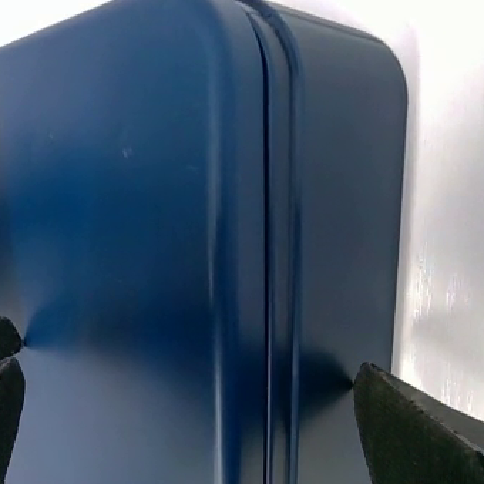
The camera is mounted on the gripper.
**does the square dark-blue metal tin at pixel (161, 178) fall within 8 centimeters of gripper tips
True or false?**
true

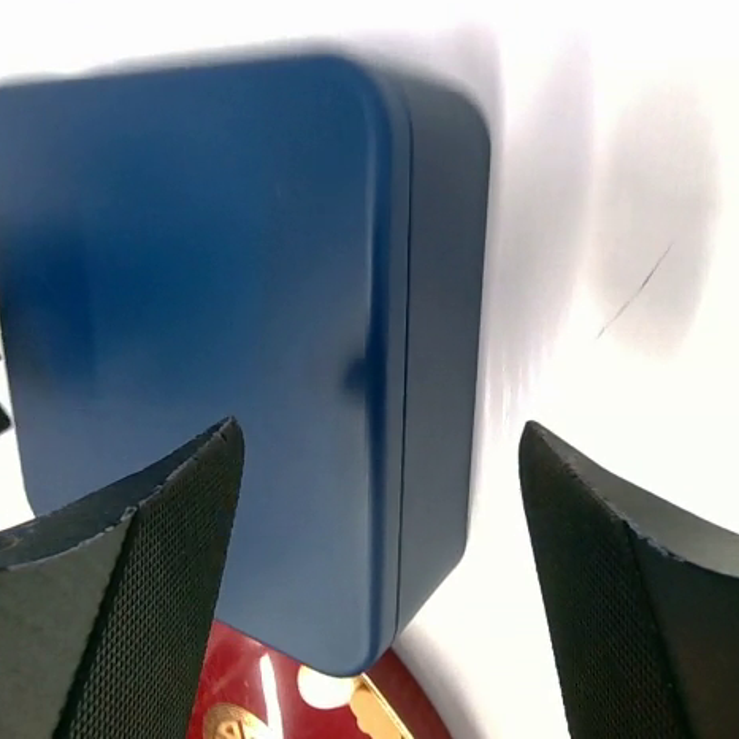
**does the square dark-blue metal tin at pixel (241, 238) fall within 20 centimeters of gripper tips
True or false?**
true

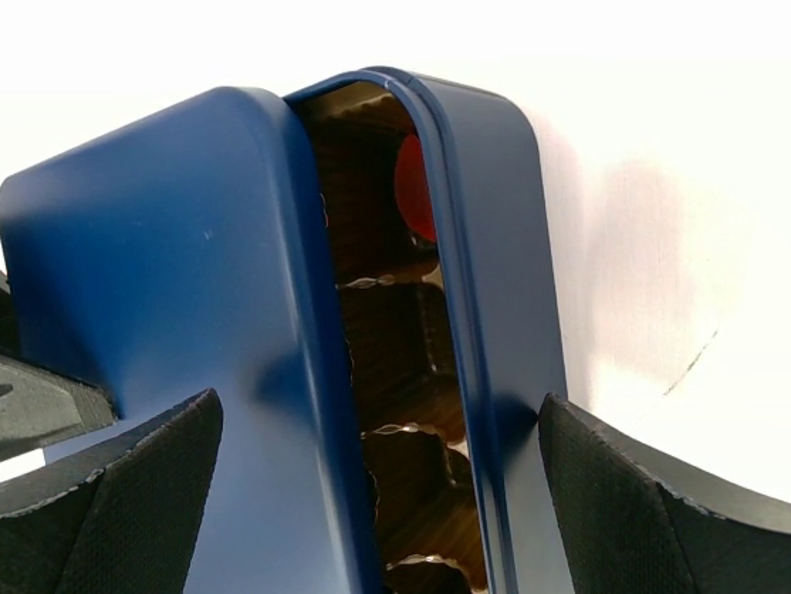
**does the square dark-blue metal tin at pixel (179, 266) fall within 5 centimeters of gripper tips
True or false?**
false

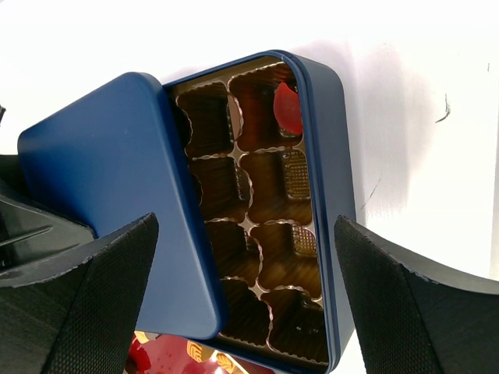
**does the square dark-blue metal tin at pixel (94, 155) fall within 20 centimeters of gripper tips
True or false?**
true

